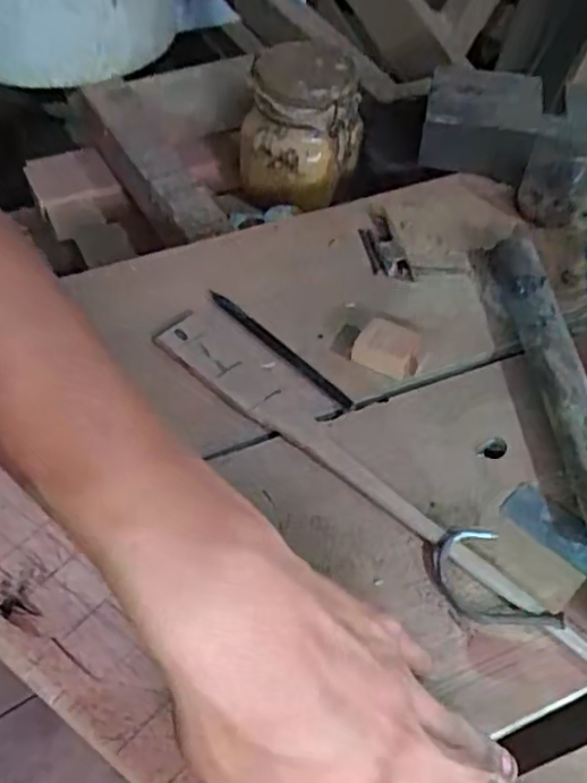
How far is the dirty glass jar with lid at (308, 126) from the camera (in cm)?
70.3
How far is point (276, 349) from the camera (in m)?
0.486
